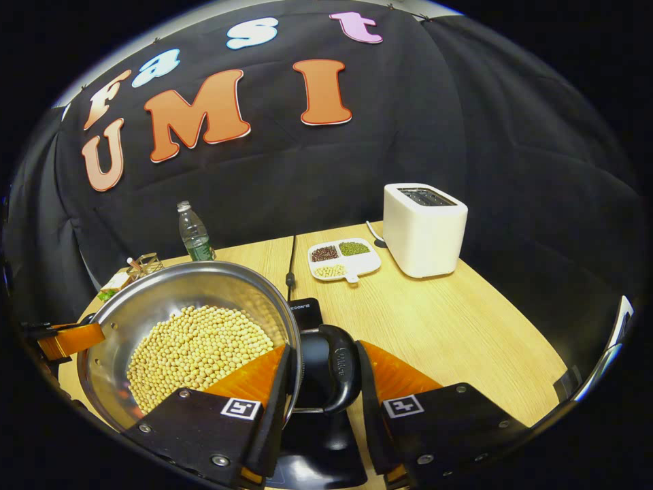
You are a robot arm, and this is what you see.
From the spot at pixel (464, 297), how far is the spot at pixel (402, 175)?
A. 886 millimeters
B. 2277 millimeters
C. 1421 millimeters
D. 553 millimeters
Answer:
D
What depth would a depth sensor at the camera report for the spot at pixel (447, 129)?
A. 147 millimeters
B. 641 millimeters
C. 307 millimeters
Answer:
B
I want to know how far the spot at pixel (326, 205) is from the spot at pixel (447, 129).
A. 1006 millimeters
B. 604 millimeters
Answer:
B
